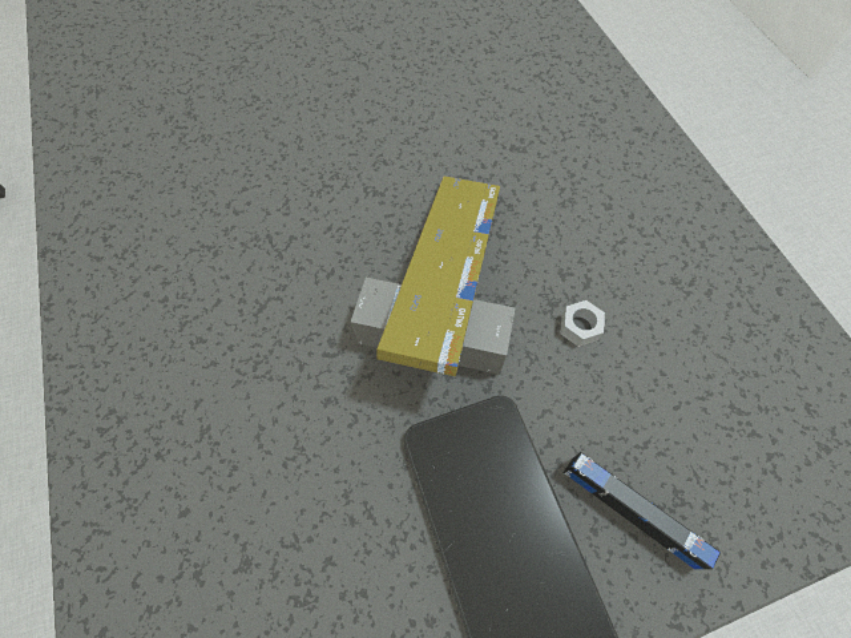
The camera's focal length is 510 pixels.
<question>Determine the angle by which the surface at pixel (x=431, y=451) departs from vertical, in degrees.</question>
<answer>~90 deg</answer>
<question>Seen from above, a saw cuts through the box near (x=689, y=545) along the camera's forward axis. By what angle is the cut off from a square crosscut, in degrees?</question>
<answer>~38 deg</answer>
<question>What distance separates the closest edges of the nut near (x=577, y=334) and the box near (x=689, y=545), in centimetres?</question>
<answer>~7.6 cm</answer>
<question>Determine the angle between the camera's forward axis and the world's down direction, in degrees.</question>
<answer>~26 deg</answer>
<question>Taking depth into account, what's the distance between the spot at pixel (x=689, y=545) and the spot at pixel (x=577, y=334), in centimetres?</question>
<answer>~13.5 cm</answer>
